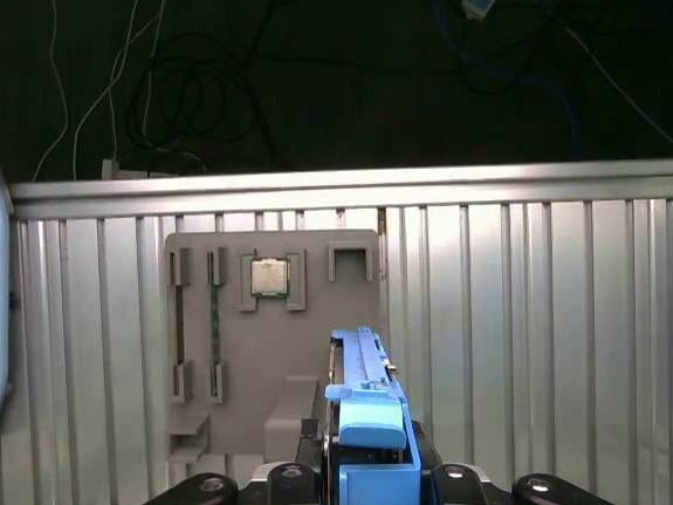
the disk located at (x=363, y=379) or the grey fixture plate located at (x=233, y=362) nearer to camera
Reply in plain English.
Between the disk located at (x=363, y=379) and the grey fixture plate located at (x=233, y=362), the lens is nearest to the disk.
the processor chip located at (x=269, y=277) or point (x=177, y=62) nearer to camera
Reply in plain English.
Between the processor chip located at (x=269, y=277) and point (x=177, y=62), the lens is nearest to the processor chip located at (x=269, y=277).
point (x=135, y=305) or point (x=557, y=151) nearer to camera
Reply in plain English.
Between point (x=135, y=305) and point (x=557, y=151), the lens is nearest to point (x=135, y=305).
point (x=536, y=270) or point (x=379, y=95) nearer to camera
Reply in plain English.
Between point (x=536, y=270) and point (x=379, y=95), the lens is nearest to point (x=536, y=270).
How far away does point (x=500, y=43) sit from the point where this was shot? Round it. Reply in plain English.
Point (x=500, y=43) has a depth from the camera of 49 inches.
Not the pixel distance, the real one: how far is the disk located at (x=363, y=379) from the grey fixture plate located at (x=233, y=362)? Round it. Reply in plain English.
Measured in 3D, the distance from the disk located at (x=363, y=379) to the grey fixture plate located at (x=233, y=362) is 12 inches.
